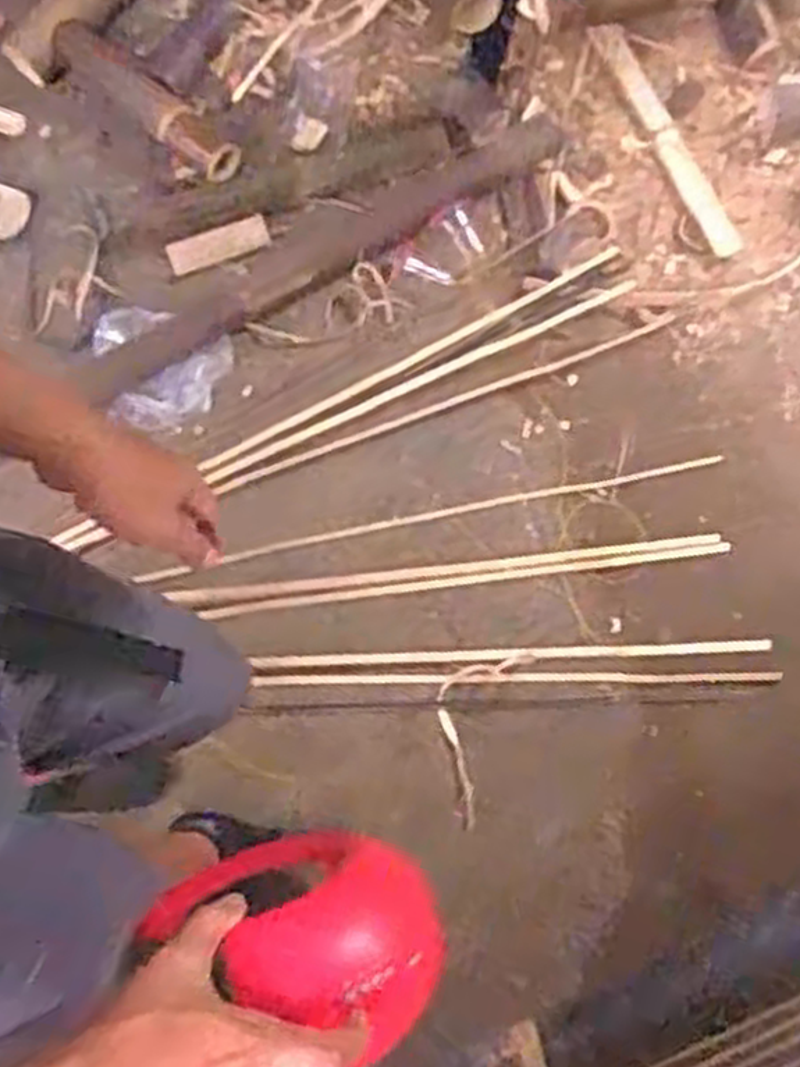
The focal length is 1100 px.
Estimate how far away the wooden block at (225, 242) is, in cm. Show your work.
Edge pixels: (168, 263), (268, 230)
Actual size ≈ 15.6 cm
Size in pixels = √((268 - 168)² + (263 - 230)²) = 105 px
Depth = focal length · actual size / size in pixels = 1100 · 15.6 / 105 = 163.4 cm
